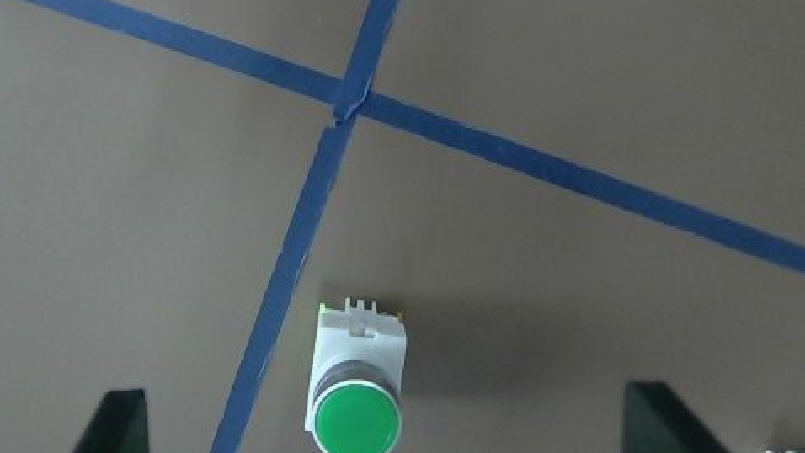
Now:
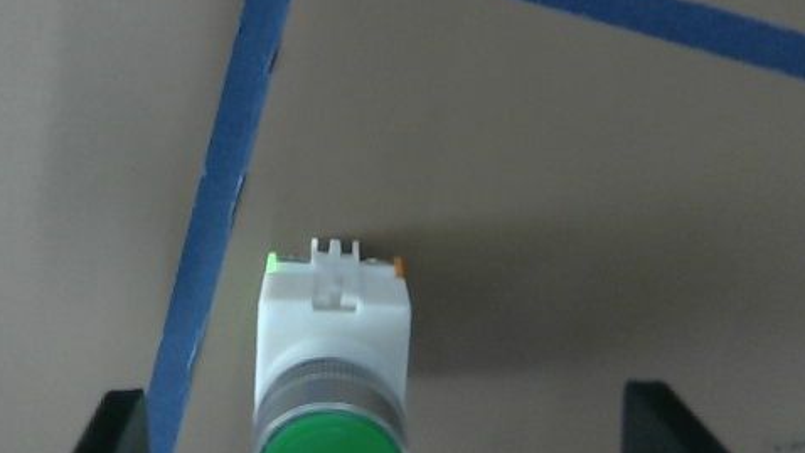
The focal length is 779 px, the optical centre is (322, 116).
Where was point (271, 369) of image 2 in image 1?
[324, 366]
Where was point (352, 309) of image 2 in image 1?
[372, 336]
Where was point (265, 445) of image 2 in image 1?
[320, 403]
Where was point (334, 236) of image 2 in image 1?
[360, 298]
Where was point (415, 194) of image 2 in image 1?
[413, 274]
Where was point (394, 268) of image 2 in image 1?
[398, 318]
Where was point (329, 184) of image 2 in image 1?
[360, 264]
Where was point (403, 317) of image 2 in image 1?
[402, 344]
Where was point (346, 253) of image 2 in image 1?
[367, 308]
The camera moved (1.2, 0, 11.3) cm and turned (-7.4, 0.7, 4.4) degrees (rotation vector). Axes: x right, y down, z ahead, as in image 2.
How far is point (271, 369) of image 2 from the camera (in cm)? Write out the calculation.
In image 1: (324, 366)
Lens distortion: small
With the camera's turn undone = (324, 366) rotated by (7.4, -0.7, -4.4) degrees = (329, 258)
Disparity in y = 258 - 369 = -111 px
Pixels from centre = 258 - 116 = 142 px
Depth = (focal length × move down - pixels from centre × move ahead) / disparity = (779 × 0 - 142 × 11.3) / (-111) = (0 - 1604.6) / (-111) = -1604.6 / (-111) = 14.5 cm
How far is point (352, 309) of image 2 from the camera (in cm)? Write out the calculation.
In image 1: (372, 336)
Lens distortion: small
With the camera's turn undone = (372, 336) rotated by (7.4, -0.7, -4.4) degrees = (374, 227)
Disparity in y = 227 - 309 = -82 px
Pixels from centre = 227 - 116 = 111 px
Depth = (focal length × move down - pixels from centre × move ahead) / disparity = (779 × 0 - 111 × 11.3) / (-82) = (0 - 1254.3) / (-82) = -1254.3 / (-82) = 15.3 cm
